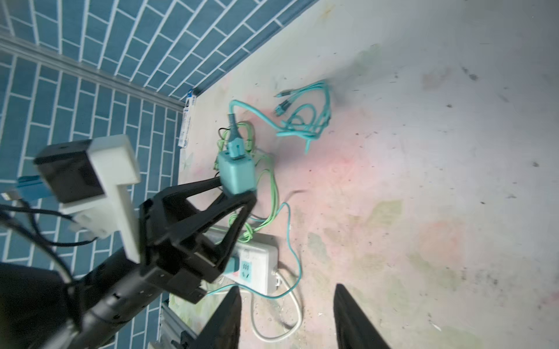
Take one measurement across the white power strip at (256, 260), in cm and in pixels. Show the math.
Actual size: about 8.6 cm
Edge pixels: (248, 286), (263, 243)
Size in the image = sqrt((263 - 248)^2 + (286 - 243)^2) = 46 px
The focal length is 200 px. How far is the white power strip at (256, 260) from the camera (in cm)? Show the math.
Depth = focal length * actual size / size in the image = 200 * 8.6 / 46 = 37.4 cm
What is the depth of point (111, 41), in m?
0.52
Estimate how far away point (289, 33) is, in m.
0.42
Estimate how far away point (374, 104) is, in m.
0.29
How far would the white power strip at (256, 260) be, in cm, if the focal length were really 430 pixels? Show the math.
Depth = focal length * actual size / size in the image = 430 * 8.6 / 46 = 80.4 cm
